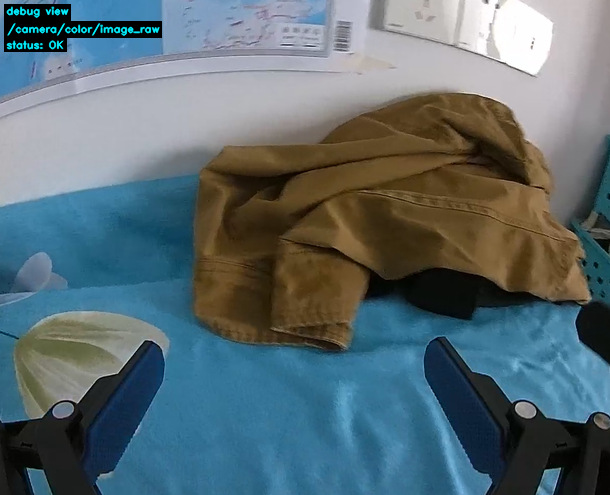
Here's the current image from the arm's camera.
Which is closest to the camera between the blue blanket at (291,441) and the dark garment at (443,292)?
The blue blanket

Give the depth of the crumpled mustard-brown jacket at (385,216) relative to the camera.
224 mm

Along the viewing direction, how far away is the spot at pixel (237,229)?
240 mm

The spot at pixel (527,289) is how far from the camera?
225 mm

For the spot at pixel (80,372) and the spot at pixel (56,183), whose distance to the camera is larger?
The spot at pixel (56,183)

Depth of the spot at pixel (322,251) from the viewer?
218 mm

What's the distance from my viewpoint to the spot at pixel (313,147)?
250 mm

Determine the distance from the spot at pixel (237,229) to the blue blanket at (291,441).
154 mm

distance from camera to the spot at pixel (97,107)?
209 mm

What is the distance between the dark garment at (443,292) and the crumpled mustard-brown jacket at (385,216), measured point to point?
75 mm

